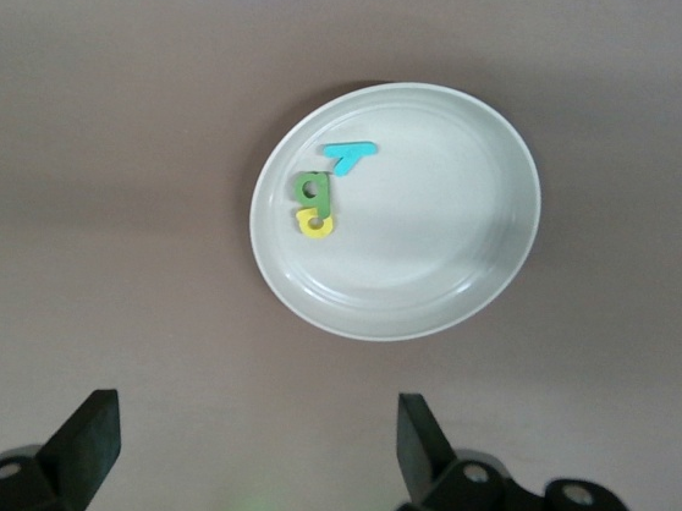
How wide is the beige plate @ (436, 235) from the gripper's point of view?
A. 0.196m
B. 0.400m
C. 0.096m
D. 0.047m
A
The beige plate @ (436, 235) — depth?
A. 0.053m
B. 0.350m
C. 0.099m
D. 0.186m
B
